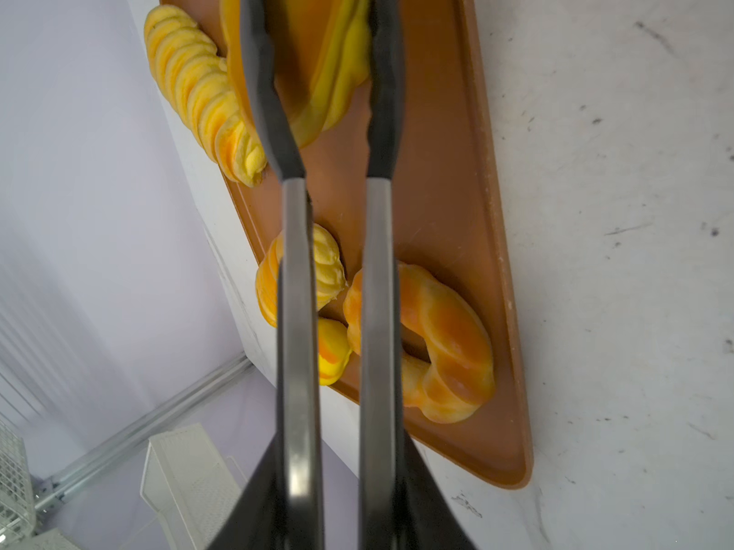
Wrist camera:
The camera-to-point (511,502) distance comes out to 0.232m.
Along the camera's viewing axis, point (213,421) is 0.578m out.
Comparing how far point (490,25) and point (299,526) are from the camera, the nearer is point (299,526).
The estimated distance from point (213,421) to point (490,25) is 0.672m.
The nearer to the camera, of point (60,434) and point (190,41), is point (190,41).
